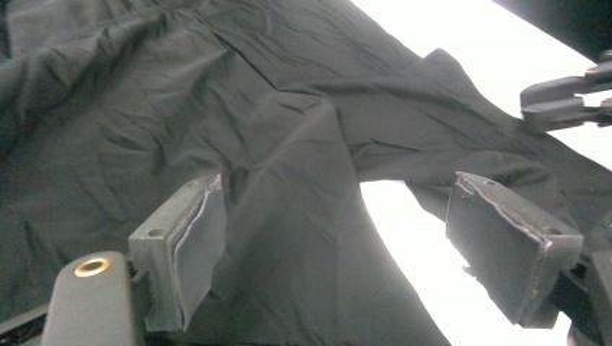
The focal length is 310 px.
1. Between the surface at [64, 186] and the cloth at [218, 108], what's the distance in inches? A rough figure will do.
About 4 in, straight-line.
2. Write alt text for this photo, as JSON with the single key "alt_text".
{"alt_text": "Wrist-camera view of wrinkled dark fabric on a bright white surface, with gripper fingers in the foreground"}
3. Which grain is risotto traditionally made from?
Short-grain rice, such as arborio
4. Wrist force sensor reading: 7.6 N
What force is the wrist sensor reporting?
7.6 N
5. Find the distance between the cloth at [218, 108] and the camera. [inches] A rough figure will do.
It's about 8 in away.
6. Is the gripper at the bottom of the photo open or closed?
The gripper is open.
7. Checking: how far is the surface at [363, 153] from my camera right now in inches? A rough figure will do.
Close to 8 in.
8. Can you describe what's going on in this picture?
A large piece of dark, wrinkled fabric is spread over a bright white surface. Two blocky gripper fingers with worn edges reach in from the bottom of the view, and part of another dark gripper-like device shows at the right edge.
